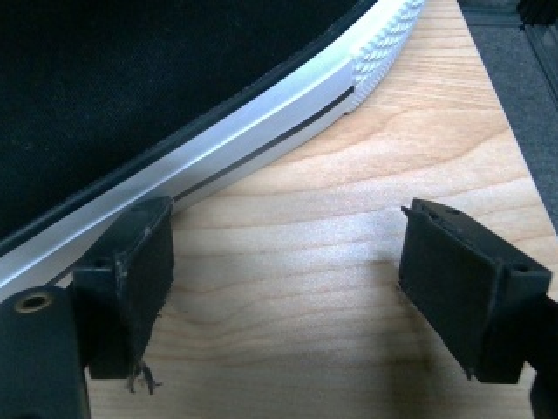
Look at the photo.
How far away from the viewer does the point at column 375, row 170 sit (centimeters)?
Roughly 12.6 cm.
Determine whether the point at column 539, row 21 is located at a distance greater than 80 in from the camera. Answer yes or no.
No.
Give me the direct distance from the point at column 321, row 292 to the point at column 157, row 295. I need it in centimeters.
Roughly 4.5 cm.
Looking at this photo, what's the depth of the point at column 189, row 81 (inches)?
Roughly 3.5 in.
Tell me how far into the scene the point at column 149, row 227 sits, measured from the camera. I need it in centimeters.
Roughly 7.4 cm.
